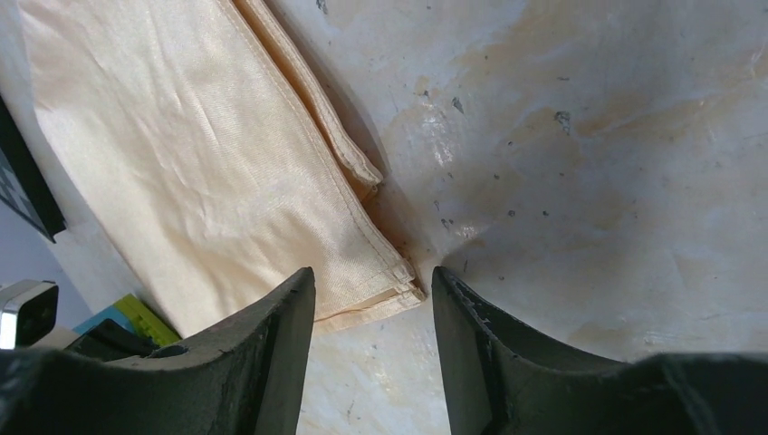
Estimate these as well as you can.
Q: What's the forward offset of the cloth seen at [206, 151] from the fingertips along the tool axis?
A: 72 millimetres.
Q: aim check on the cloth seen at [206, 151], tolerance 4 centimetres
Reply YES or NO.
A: NO.
